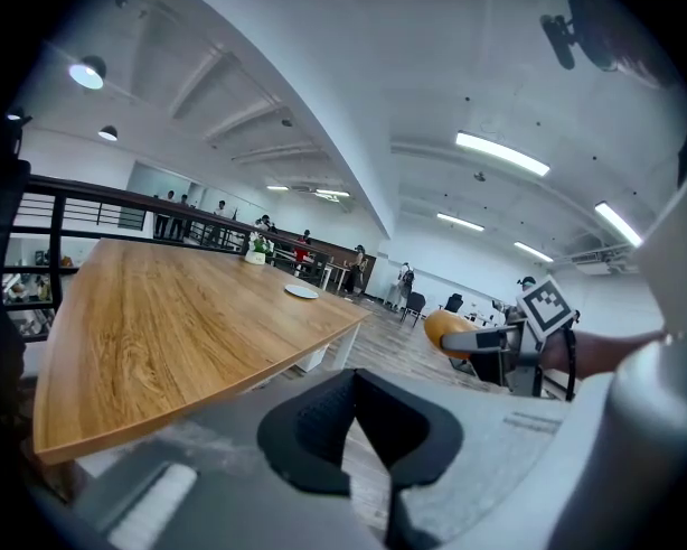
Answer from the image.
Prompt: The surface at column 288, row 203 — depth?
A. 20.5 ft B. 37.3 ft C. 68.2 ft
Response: A. 20.5 ft

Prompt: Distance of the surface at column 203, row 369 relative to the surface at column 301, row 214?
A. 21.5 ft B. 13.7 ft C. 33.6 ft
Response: A. 21.5 ft

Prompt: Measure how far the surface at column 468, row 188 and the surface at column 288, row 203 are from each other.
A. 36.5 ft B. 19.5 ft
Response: B. 19.5 ft

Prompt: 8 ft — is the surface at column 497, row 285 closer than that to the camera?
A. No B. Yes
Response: A. No

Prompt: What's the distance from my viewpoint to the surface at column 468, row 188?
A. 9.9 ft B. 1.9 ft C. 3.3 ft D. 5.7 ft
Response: A. 9.9 ft

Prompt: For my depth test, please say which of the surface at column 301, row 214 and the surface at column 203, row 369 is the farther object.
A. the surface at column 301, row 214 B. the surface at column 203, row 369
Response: A. the surface at column 301, row 214

